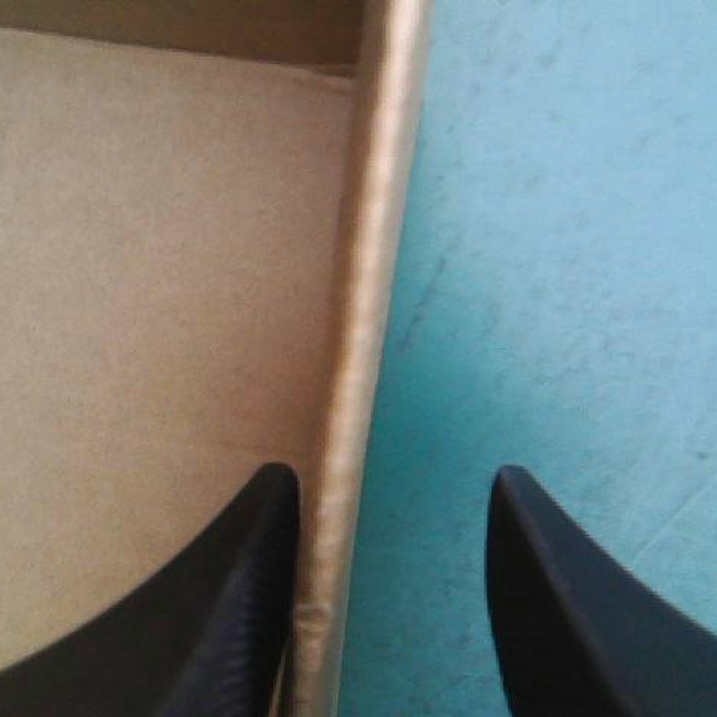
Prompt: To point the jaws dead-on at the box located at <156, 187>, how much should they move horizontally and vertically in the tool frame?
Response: 5.6 cm to the left, 4.1 cm up.

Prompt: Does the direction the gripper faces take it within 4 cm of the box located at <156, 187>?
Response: No.

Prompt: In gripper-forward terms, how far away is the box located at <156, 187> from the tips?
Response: 7.4 cm.

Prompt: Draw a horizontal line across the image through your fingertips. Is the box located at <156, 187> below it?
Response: No.

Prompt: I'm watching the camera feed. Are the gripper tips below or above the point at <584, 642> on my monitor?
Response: Above.

